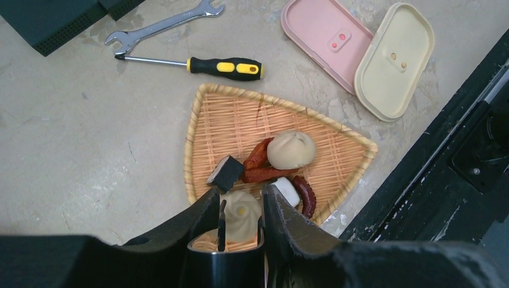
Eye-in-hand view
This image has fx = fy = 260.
[request] The basket @ [239, 116]: still ahead of the fingertips after they advance 10 centimetres in the direction they face?
[reply] Yes.
[request] After going 40 centimetres forward, am I still short of the wrench?
[reply] No.
[request] By how much should the gripper move forward to bring its tips level with the screwdriver @ [240, 69]? Reply in plain English.
[reply] The forward distance from the fingertips along the approach axis to the screwdriver @ [240, 69] is 21.9 centimetres.
[request] What lateral offset do the fingertips have to make up to be aligned with the wrench? Reply in plain English.
[reply] Lining my fingers up with the wrench takes a sideways move of 17.0 centimetres left.
